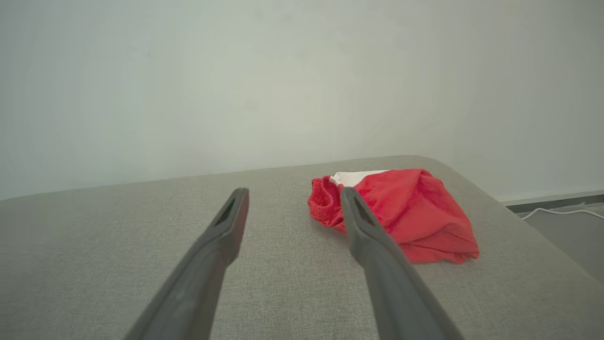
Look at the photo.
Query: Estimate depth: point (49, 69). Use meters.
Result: Approx. 0.497 meters.
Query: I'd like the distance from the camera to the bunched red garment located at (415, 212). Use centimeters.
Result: Approx. 26.0 centimeters.
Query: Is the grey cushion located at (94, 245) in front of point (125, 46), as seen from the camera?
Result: Yes.
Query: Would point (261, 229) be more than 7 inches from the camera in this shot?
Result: Yes.
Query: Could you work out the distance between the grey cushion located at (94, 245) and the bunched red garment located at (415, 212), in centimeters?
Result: Approx. 40.4 centimeters.
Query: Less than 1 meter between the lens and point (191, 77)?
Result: Yes.
